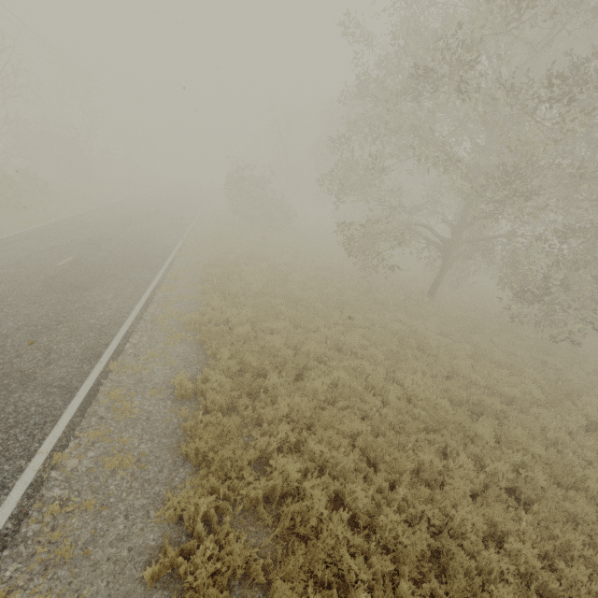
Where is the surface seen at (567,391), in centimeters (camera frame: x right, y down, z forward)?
(938, 321, 1044)

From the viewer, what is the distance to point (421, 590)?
4391 mm

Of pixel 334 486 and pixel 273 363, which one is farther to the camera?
pixel 273 363

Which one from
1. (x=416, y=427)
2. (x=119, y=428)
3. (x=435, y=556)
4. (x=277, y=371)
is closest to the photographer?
(x=435, y=556)

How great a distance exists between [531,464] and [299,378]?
6013 millimetres

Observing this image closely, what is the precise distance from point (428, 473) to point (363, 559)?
8.25ft

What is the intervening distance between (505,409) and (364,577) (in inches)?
262

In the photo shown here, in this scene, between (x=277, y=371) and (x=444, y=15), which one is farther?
(x=444, y=15)

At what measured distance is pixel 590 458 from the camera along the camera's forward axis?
7.84 metres

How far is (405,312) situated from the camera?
48.0 feet

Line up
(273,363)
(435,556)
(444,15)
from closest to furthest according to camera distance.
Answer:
(435,556) < (273,363) < (444,15)

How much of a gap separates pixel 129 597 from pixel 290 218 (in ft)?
89.5

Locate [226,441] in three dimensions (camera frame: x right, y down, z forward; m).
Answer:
(-1.38, 2.71, 5.69)

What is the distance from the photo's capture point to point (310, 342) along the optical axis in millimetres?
9789

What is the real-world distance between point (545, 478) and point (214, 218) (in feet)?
92.5

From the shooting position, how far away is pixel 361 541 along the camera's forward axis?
4.80 meters

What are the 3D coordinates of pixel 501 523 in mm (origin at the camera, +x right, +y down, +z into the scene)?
(3769, 4186, 5570)

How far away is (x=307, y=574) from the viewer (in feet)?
14.4

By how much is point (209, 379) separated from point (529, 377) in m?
11.3

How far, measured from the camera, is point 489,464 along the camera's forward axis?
6.96m

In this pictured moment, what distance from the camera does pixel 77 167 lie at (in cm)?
3148

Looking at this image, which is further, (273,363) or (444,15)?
(444,15)

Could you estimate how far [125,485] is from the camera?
5.05 meters
